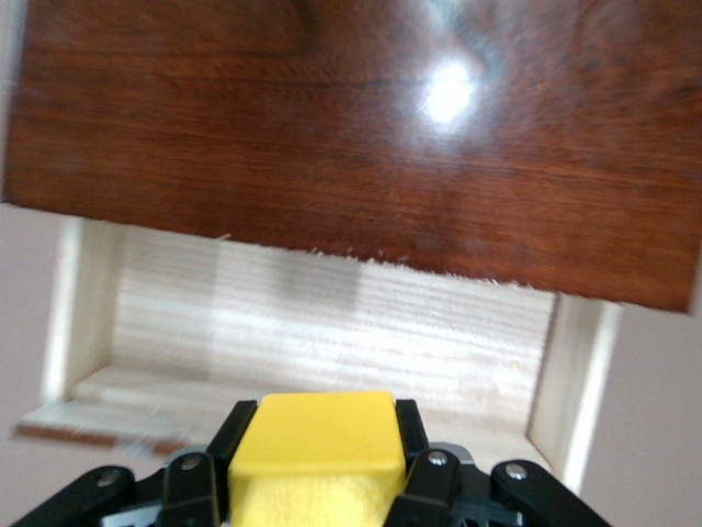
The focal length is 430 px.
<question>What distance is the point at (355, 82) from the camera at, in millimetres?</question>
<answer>about 201 millimetres</answer>
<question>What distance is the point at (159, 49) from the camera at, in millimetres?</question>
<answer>about 203 millimetres</answer>
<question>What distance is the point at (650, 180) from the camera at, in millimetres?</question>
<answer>about 200 millimetres</answer>
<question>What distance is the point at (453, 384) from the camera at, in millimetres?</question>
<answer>about 297 millimetres</answer>
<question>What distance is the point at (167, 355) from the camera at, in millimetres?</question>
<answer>about 297 millimetres</answer>
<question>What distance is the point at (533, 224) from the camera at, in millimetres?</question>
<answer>about 204 millimetres</answer>
